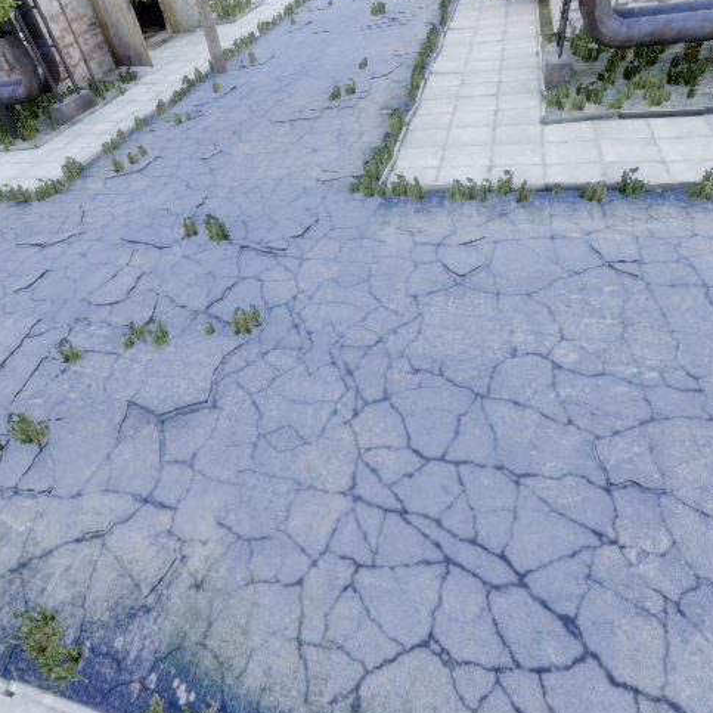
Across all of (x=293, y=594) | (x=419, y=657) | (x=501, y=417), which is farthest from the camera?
(x=501, y=417)

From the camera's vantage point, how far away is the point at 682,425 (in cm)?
527

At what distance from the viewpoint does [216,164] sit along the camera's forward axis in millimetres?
11605

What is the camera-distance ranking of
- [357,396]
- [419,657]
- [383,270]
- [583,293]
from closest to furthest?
[419,657] → [357,396] → [583,293] → [383,270]

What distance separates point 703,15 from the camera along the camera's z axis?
10.7m

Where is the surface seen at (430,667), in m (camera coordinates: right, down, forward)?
(0.58, 2.51, 3.95)

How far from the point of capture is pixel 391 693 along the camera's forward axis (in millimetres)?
3853

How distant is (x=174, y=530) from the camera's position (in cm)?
494

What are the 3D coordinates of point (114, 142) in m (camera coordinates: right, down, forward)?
(-7.18, -6.33, 13.23)

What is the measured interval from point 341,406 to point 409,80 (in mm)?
12302

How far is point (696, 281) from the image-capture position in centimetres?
678

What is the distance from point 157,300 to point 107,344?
43.3 inches

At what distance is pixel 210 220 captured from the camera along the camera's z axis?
28.6 feet

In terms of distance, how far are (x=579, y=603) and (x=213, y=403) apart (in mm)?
4454

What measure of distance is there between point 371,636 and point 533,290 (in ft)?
16.5

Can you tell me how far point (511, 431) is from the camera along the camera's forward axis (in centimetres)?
541

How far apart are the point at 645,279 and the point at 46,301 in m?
9.71

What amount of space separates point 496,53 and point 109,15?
16.3 m

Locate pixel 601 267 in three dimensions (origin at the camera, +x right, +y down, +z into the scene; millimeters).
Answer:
(3533, -1300, 7181)

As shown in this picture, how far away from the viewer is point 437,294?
23.5 ft

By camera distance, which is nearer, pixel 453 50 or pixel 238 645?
pixel 238 645

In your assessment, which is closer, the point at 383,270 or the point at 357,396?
the point at 357,396

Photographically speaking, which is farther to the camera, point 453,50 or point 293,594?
point 453,50
